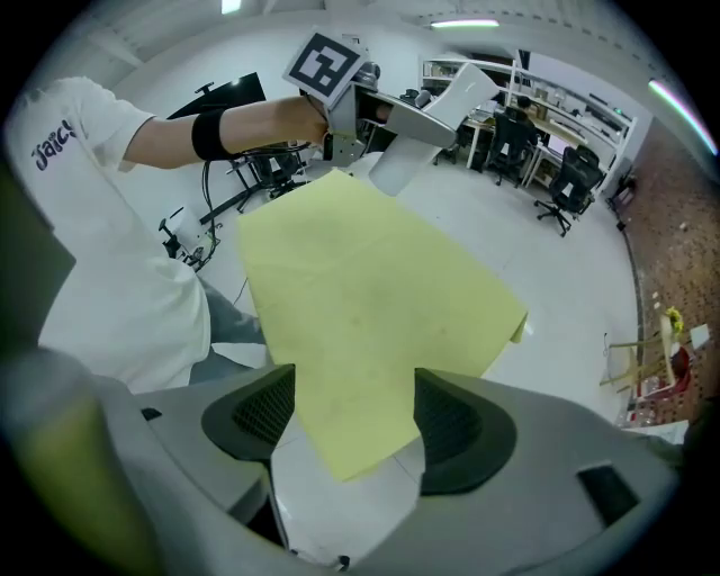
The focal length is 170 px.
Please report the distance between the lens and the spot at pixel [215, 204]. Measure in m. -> 2.055 meters
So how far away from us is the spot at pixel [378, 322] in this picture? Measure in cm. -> 37.2 centimeters
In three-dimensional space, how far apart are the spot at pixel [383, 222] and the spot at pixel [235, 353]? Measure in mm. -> 1315 millimeters
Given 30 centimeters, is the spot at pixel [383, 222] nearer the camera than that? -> no
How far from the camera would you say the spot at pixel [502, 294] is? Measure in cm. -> 36.2 centimeters
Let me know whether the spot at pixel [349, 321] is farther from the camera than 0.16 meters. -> yes
